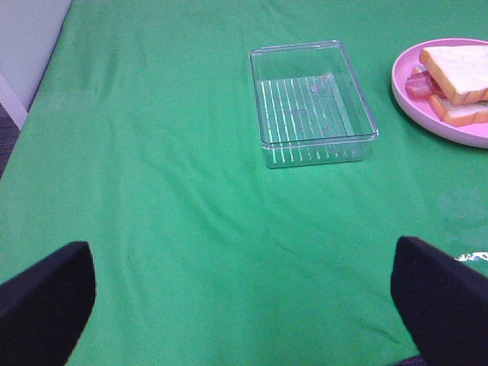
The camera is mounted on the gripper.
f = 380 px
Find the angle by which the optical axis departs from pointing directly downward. 37 degrees.
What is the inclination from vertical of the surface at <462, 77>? 83 degrees.
